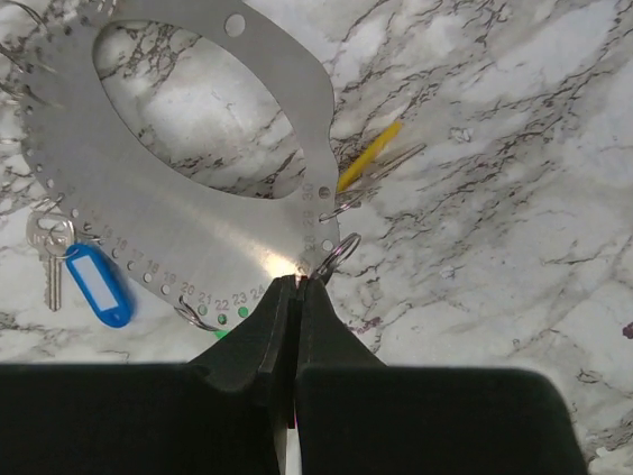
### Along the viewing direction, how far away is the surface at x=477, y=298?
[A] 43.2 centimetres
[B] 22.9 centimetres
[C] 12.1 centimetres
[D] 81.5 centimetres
[B]

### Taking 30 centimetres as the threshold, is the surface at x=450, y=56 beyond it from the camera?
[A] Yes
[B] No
[B]

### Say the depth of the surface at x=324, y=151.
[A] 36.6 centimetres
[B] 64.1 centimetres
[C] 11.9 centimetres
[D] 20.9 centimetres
[D]

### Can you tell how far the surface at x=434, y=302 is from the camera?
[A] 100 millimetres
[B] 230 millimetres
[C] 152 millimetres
[B]

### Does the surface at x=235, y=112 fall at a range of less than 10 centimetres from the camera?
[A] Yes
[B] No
[B]

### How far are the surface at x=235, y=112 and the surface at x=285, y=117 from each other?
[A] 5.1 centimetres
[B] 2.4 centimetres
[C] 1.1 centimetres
[B]

